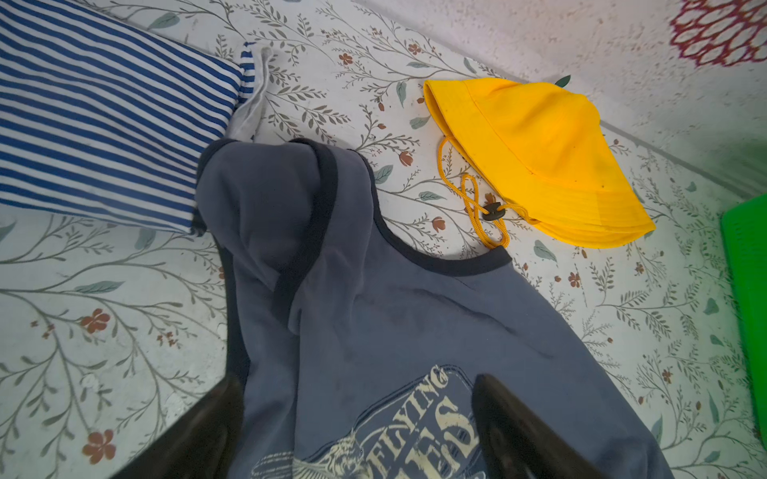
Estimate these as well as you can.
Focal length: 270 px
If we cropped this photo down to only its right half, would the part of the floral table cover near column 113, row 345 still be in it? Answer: No.
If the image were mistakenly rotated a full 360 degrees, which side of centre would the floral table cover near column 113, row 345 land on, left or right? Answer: Left.
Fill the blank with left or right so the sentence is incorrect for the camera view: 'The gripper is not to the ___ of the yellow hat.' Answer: Left.
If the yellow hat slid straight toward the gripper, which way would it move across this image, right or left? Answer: Left.
